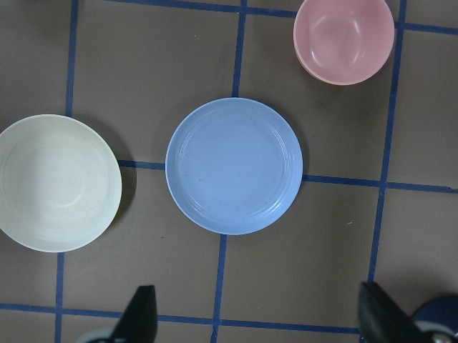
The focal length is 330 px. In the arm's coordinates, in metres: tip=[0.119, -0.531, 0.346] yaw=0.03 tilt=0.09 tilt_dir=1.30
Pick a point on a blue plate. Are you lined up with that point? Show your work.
Blue plate: at (234, 157)
Going straight down, the gripper lands at: (233, 204)
Gap right in the picture ≈ 0.004 m
Gap up in the picture ≈ 0.072 m
Picture right, in the arm's axes = (cos(yaw), sin(yaw)) = (cos(0.03), sin(0.03)) = (1.000, 0.030)
Picture up, in the arm's axes = (-sin(yaw), cos(yaw)) = (-0.030, 1.000)
Move = gap right × picture right + gap up × picture up = 0.004 × (1.000, 0.030) + 0.072 × (-0.030, 1.000) = (0.002, 0.072) m
Target = tip + move = (0.119, -0.531) + (0.002, 0.072) = (0.121, -0.459) m
Length of the move = √(0.002² + 0.072²) = 0.072 m
Lined up (within 0.02 m)? 0.072 ≥ 0.02, so no
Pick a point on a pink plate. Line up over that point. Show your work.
Pink plate: at (344, 37)
Going straight down, the gripper lands at: (233, 204)
Gap right in the picture ≈ 0.168 m
Gap up in the picture ≈ 0.244 m
Picture right, in the arm's axes = (cos(yaw), sin(yaw)) = (cos(0.03), sin(0.03)) = (1.000, 0.030)
Picture up, in the arm's axes = (-sin(yaw), cos(yaw)) = (-0.030, 1.000)
Move = gap right × picture right + gap up × picture up = 0.168 × (1.000, 0.030) + 0.244 × (-0.030, 1.000) = (0.161, 0.249) m
Target = tip + move = (0.119, -0.531) + (0.161, 0.249) = (0.280, -0.282) m
Length of the move = √(0.161² + 0.249²) = 0.297 m
Lined up before the move (within 0.02 m)? 0.297 ≥ 0.02, so no
